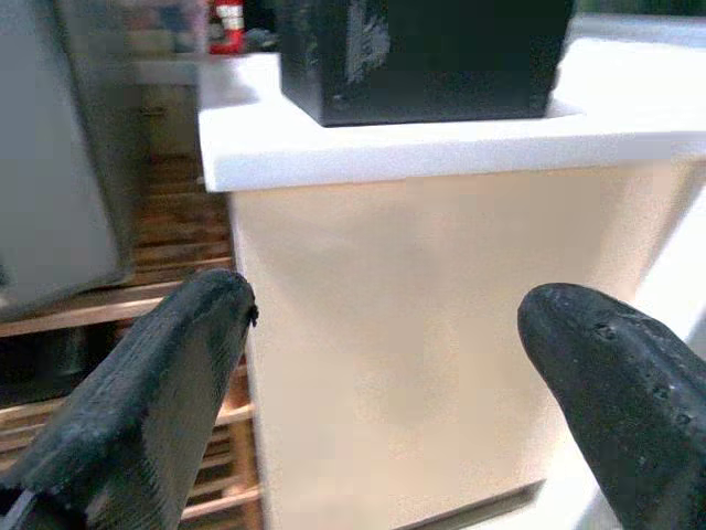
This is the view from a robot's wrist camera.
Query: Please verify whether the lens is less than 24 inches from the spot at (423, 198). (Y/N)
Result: Y
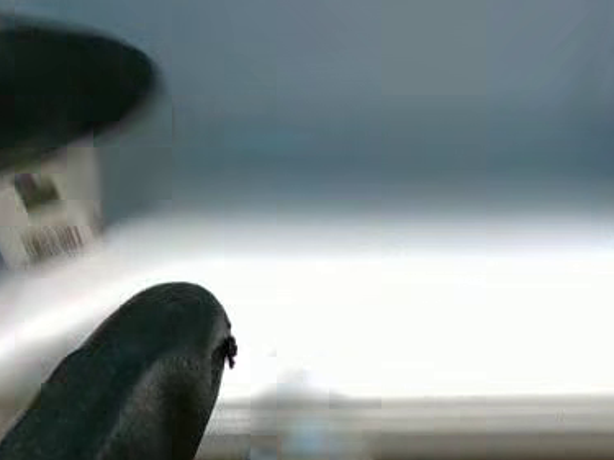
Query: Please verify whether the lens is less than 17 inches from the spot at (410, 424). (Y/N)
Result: Y
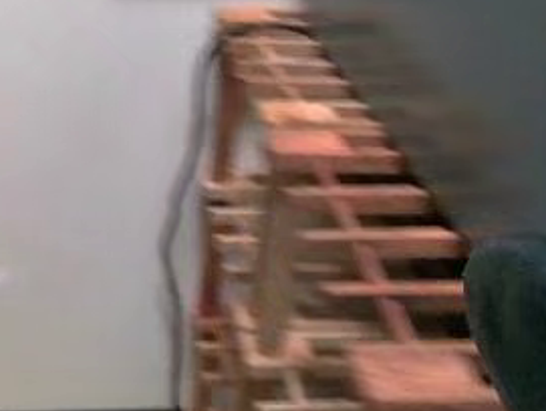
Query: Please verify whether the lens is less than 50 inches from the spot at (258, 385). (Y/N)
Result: Y
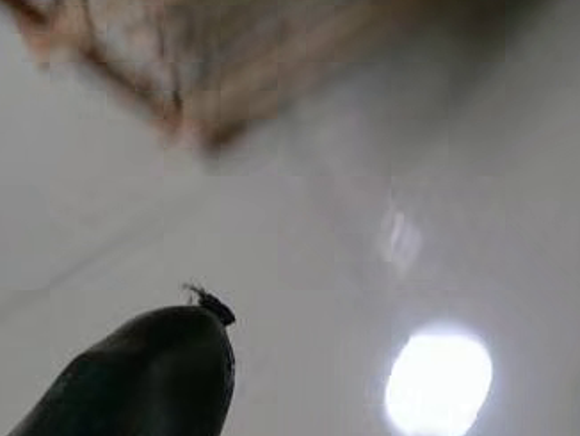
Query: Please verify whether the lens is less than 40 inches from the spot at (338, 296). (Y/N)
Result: Y
